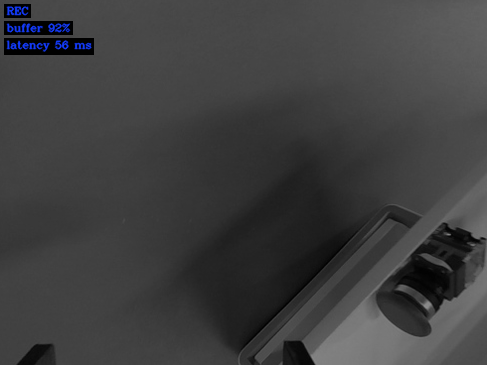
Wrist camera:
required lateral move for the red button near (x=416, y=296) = right
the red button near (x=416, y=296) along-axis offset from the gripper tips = 15.2 cm
